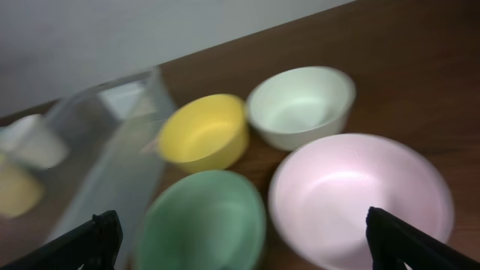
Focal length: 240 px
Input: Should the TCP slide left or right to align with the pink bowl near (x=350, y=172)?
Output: right
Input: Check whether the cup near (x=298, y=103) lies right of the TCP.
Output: yes
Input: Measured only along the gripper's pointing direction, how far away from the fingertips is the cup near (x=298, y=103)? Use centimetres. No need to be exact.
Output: roughly 26 centimetres
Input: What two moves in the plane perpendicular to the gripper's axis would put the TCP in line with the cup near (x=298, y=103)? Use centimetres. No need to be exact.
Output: 8 centimetres right; 3 centimetres down
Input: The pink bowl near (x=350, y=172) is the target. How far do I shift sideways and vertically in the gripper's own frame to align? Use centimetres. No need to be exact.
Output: 11 centimetres right; 6 centimetres down
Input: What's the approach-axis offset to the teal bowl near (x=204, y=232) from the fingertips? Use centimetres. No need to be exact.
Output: roughly 12 centimetres
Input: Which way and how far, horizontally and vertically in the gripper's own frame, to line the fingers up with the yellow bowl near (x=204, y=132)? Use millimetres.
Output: 52 millimetres left; 79 millimetres down
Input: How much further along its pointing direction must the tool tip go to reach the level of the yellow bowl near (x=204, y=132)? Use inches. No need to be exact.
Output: roughly 10 inches
